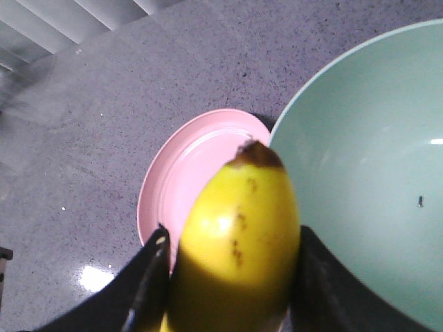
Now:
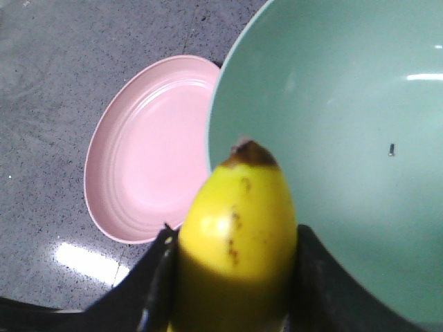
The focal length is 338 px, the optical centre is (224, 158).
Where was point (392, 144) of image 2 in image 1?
[421, 196]
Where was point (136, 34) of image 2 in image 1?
[182, 85]
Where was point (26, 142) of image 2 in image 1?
[79, 178]
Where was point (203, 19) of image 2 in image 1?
[244, 75]
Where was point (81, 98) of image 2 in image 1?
[131, 140]
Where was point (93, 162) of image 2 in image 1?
[145, 199]
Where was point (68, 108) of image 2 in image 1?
[119, 149]
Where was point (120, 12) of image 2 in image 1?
[167, 65]
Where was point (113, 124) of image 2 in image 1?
[163, 166]
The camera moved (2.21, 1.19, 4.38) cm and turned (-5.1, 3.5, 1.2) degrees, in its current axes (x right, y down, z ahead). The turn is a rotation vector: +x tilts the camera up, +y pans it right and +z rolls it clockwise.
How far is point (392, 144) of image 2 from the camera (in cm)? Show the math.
In image 1: (421, 196)
Lens distortion: small
Without the rotation = (421, 196) rotated by (5.1, -3.5, -1.2) degrees = (394, 161)
Shift in y = 161 − 144 = 17 px
Pixels from centre = 161 − 158 = 3 px
Depth = (focal length × move down − pixels from centre × move ahead) / shift = (338 × 1.19 − 3 × 4.38) / 17 = (402.22 − 13.14) / 17 = 389.08 / 17 = 22.9 cm
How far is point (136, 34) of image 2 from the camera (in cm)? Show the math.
In image 1: (182, 85)
Lens distortion: small
Without the rotation = (182, 85) rotated by (5.1, -3.5, -1.2) degrees = (158, 53)
Shift in x = 158 − 136 = 22 px
Pixels from centre = 158 − 224 = -66 px
Depth = (focal length × move right − pixels from centre × move ahead) / shift = (338 × 2.21 − (-66) × 4.38) / 22 = (746.98 − (-289.08)) / 22 = 1036.06 / 22 = 47.1 cm
